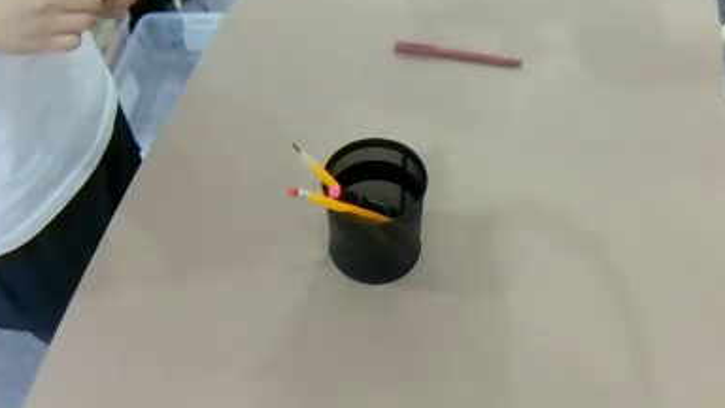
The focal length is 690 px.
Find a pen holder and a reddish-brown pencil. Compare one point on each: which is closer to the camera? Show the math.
Pen holder: at (382, 174), depth ≈ 56.9 cm
Reddish-brown pencil: at (406, 48), depth ≈ 72.9 cm
Comparison: 56.9 < 72.9
Closer: pen holder
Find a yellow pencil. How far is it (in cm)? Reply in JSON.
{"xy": [320, 170], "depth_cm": 53.0}
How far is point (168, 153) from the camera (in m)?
0.675
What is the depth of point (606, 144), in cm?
66.1
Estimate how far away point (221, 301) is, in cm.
59.5
